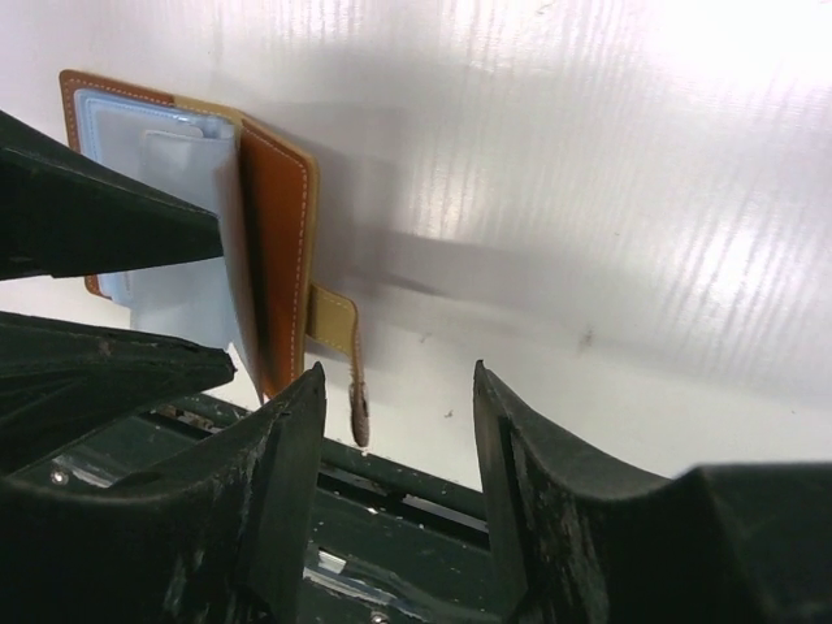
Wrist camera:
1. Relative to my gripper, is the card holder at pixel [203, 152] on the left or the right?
Left, as far as I can tell.
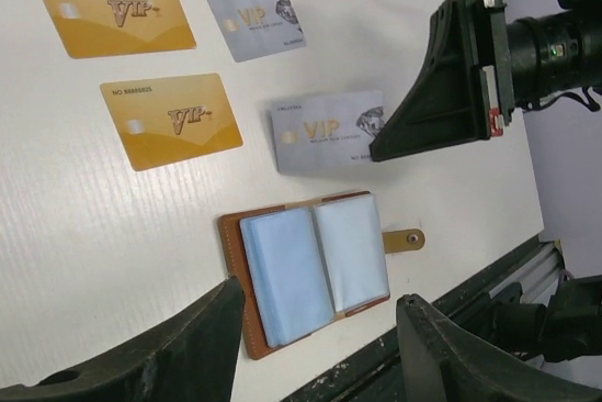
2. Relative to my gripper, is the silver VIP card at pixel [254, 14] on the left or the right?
Left, as far as I can tell.
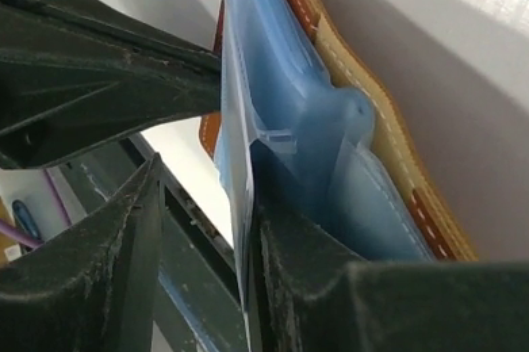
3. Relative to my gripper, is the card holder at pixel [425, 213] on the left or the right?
Right, as far as I can tell.
